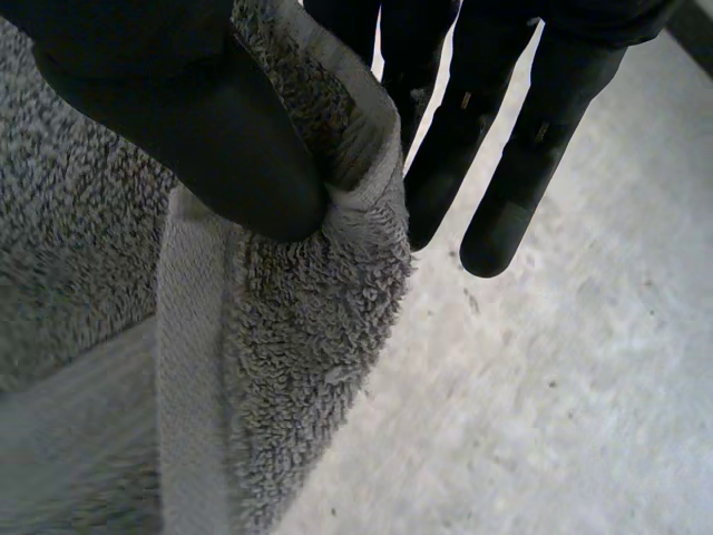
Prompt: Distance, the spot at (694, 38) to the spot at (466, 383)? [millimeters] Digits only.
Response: 1054

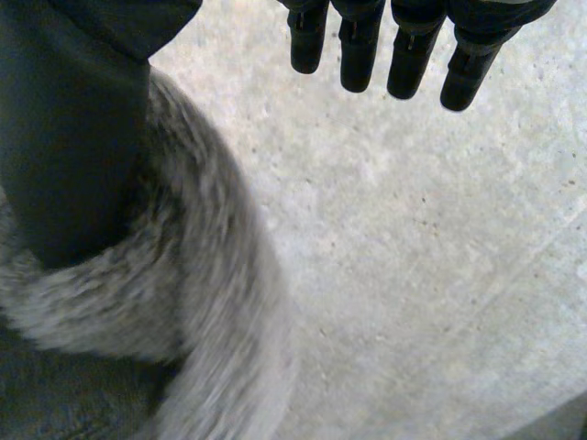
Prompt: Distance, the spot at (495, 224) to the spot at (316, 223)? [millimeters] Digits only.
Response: 308

